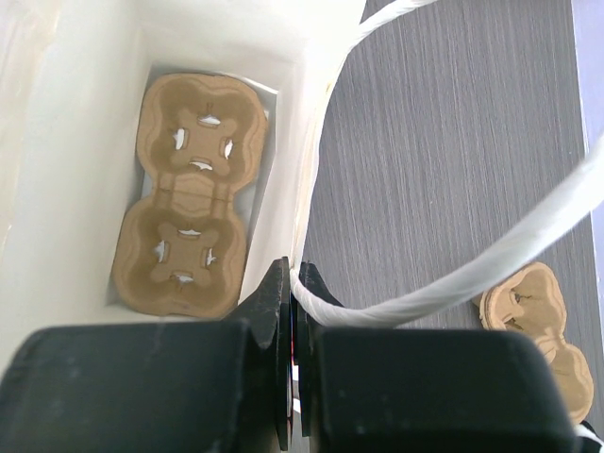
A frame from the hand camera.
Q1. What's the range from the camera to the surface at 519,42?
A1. 19 inches

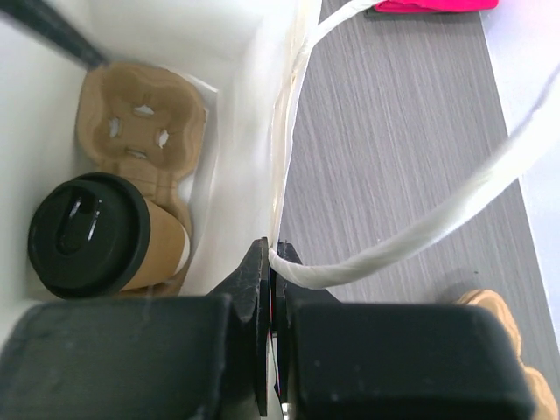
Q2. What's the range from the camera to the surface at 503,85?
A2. 20 inches

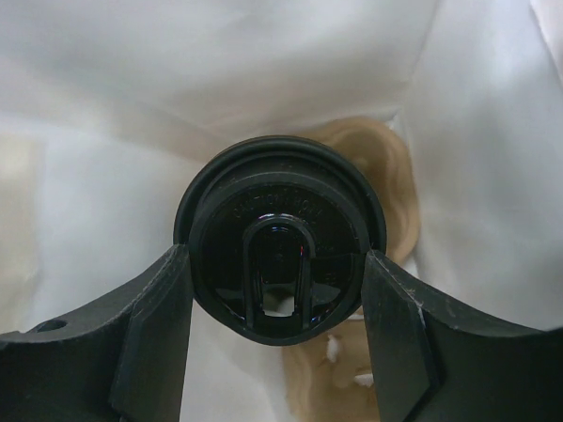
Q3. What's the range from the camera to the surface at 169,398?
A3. 4 inches

